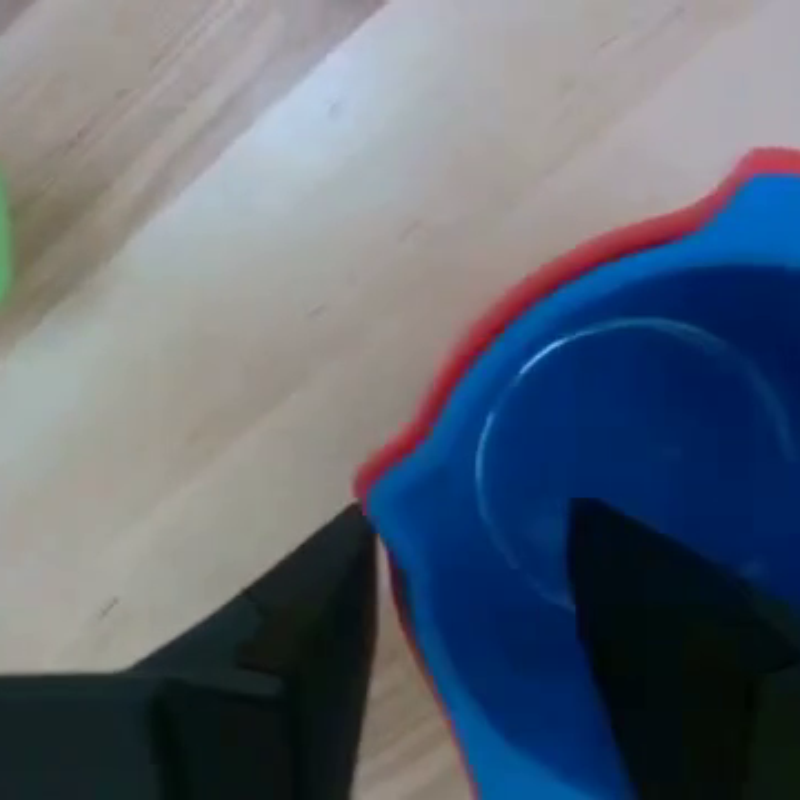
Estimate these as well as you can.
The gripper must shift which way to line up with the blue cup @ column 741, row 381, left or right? right
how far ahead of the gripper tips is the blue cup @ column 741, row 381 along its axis 0.031 metres
